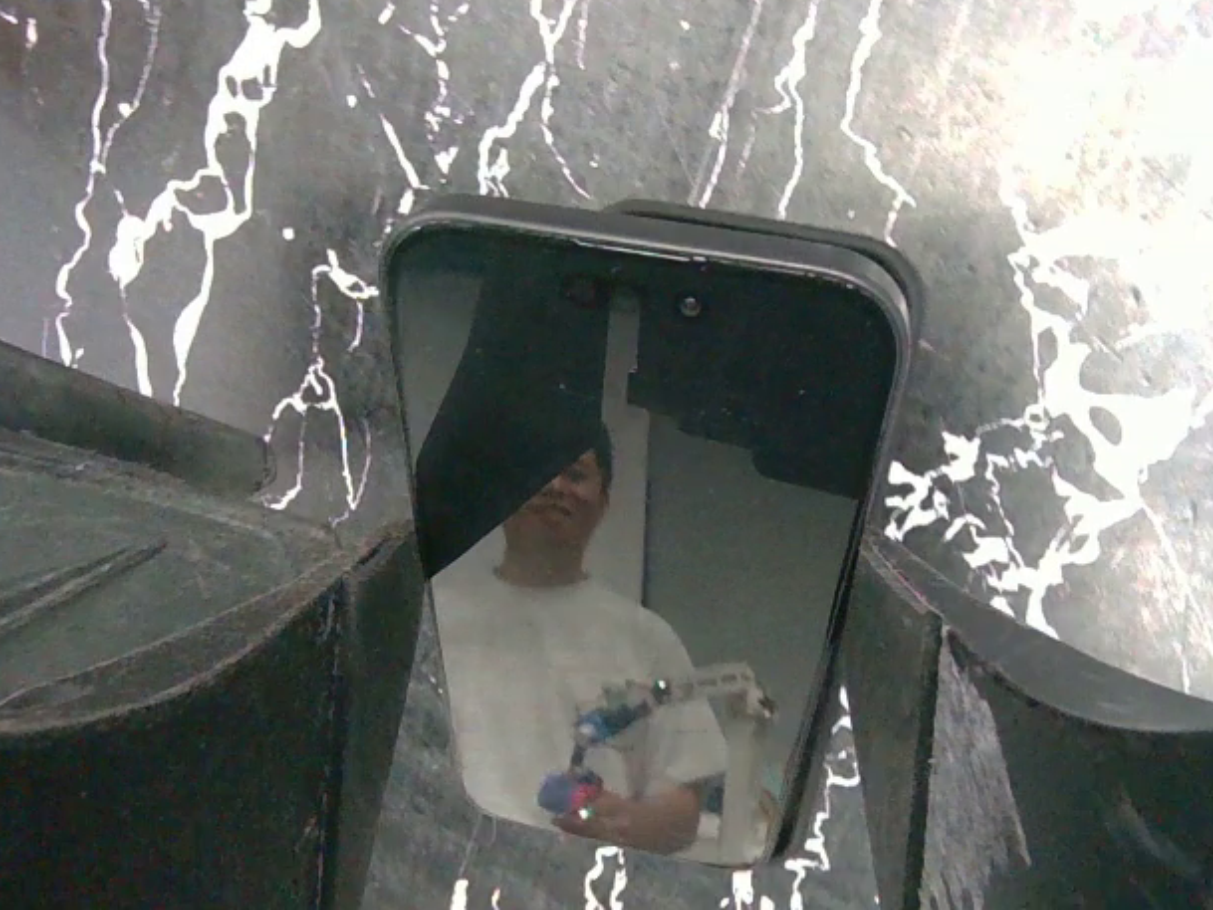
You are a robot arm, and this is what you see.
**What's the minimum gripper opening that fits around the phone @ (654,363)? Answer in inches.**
Around 2.7 inches.

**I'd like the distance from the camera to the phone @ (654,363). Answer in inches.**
Around 4.6 inches.

